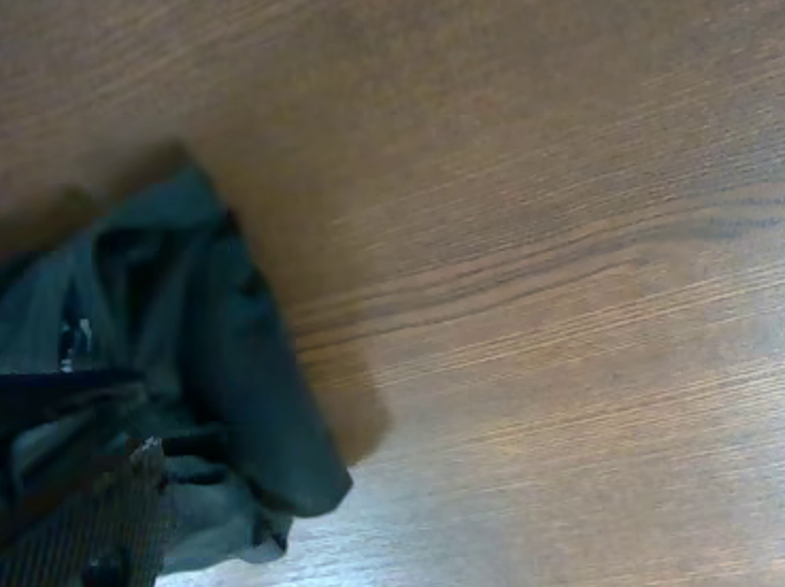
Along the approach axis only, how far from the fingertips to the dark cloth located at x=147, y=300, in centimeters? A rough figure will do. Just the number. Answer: 24
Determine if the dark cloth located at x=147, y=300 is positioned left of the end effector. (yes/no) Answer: Yes.
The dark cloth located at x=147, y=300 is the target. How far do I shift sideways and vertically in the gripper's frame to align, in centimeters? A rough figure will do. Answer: 18 left, 12 down
